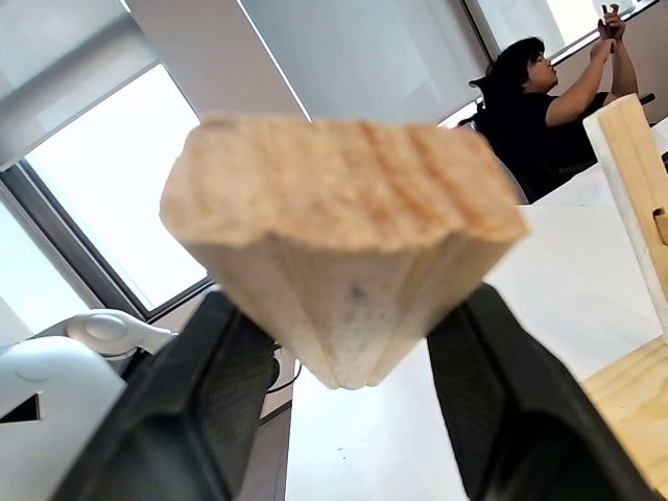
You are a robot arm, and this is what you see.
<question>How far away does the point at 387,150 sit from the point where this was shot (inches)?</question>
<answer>2.4 inches</answer>
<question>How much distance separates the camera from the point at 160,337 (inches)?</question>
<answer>14.7 inches</answer>
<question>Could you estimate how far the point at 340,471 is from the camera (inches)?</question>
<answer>15.4 inches</answer>
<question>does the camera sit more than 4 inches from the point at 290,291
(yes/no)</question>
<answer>no</answer>
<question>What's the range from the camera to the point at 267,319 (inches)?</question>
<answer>2.7 inches</answer>
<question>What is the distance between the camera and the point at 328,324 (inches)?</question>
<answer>2.7 inches</answer>
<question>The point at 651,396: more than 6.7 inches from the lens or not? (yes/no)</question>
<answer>yes</answer>
